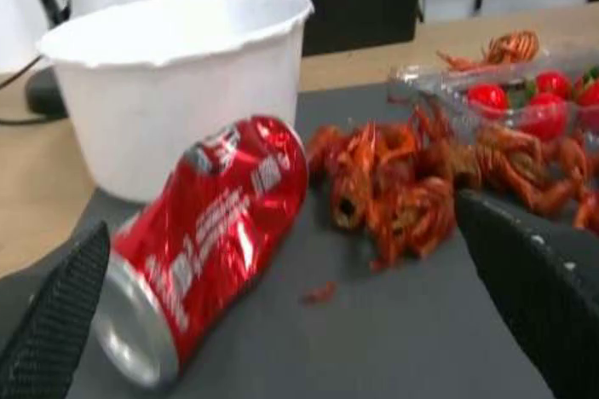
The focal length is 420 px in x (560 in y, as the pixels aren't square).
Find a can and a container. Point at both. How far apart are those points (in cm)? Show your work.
Can: at (198, 245), depth ~ 20.4 cm
Container: at (155, 73), depth ~ 27.1 cm
Gap across the image ~ 8.4 cm
Depth gap = 27.1 - 20.4 = 6.7 cm
Straight-line distance = sqrt(gap across the image**2 + depth gap**2) = sqrt(8.4**2 + 6.7**2) = 10.7 cm
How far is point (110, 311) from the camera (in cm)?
18.9
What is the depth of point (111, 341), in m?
0.195
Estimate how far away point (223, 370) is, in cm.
20.9
